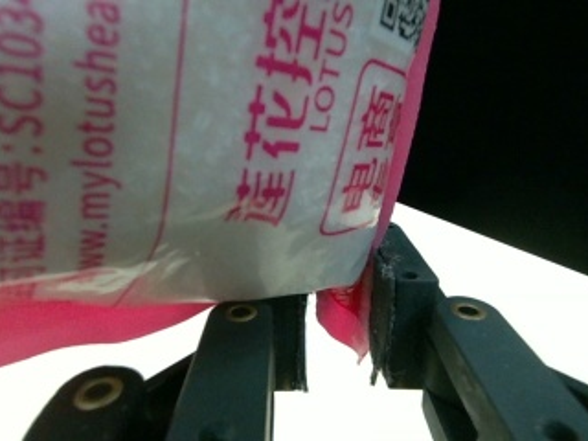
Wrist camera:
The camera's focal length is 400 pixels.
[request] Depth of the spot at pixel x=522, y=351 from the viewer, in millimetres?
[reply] ~61mm
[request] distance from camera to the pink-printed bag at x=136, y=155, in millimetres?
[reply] ~52mm
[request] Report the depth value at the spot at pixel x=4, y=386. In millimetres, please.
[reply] ~153mm
